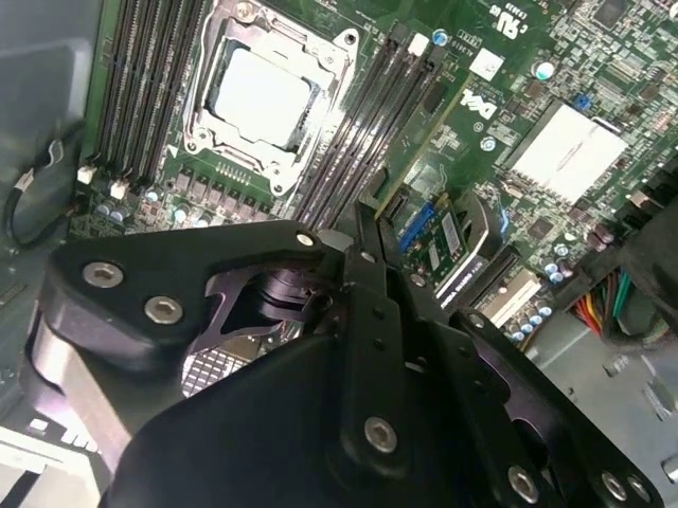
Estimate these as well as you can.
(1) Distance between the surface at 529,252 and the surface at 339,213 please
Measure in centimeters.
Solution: 12.4 cm
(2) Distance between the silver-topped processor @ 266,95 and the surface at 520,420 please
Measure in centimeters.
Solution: 19.0 cm
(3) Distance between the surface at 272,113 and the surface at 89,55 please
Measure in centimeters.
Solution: 10.2 cm
